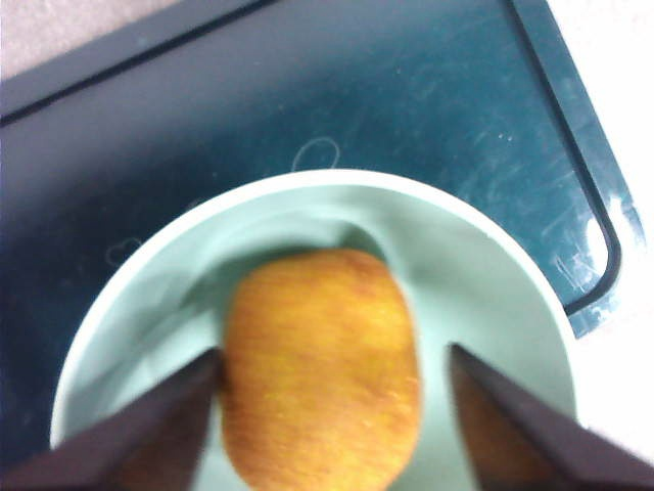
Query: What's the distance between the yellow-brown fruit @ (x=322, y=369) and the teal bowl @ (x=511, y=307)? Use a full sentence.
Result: A string stretched from the yellow-brown fruit @ (x=322, y=369) to the teal bowl @ (x=511, y=307) would measure 5.4 cm.
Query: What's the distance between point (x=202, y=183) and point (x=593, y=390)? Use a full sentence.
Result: A string stretched from point (x=202, y=183) to point (x=593, y=390) would measure 16.3 cm.
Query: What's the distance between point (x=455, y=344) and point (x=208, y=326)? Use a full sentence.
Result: A string stretched from point (x=455, y=344) to point (x=208, y=326) would measure 8.0 cm.
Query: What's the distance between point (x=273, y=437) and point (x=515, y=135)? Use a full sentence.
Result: A string stretched from point (x=273, y=437) to point (x=515, y=135) would measure 13.1 cm.
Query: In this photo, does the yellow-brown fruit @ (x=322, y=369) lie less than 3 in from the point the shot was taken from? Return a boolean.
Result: false
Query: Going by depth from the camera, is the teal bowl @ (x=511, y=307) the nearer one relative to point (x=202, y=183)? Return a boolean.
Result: true
